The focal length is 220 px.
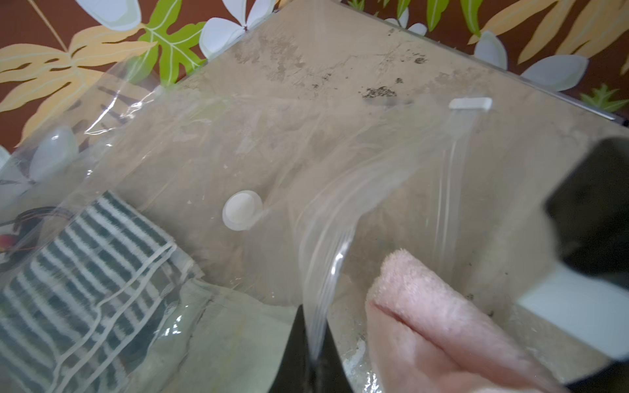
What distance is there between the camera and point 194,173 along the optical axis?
13.58 inches

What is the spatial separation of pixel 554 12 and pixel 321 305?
0.517 metres

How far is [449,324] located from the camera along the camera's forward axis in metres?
0.133

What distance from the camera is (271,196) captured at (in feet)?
1.028

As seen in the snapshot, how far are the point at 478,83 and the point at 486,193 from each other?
18.7 cm

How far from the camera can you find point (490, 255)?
0.831ft

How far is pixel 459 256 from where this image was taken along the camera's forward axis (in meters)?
0.256

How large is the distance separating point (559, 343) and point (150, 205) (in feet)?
1.685

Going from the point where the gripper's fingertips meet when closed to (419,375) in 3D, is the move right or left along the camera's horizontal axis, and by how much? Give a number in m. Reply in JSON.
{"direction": "right", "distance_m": 0.057}

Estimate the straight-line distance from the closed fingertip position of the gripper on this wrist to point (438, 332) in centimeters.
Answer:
9.2

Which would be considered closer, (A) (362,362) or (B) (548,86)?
(A) (362,362)

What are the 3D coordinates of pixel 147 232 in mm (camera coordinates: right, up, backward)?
(-207, -46, -275)

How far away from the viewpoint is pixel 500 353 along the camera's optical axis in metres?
0.119

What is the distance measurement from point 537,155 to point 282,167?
350mm

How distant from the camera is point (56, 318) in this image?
0.794 feet

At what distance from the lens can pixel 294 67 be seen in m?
0.422

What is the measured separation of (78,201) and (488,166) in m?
0.615

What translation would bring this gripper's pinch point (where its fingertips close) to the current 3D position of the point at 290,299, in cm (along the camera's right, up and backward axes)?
(-2.6, -6.6, -16.1)

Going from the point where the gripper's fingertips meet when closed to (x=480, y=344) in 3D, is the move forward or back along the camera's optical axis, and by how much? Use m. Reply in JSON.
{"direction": "forward", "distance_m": 0.029}

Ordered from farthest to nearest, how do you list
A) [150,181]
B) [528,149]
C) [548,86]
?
1. [548,86]
2. [150,181]
3. [528,149]

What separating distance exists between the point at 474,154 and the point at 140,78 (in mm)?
592

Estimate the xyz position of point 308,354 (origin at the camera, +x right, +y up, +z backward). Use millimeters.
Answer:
(-1, -49, -71)

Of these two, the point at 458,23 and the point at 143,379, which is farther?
the point at 458,23

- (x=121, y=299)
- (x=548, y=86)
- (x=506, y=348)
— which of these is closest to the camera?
(x=506, y=348)

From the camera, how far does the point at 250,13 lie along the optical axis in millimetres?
507

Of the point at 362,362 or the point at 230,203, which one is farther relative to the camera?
the point at 230,203

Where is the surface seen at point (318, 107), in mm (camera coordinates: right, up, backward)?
(11, 135, -373)
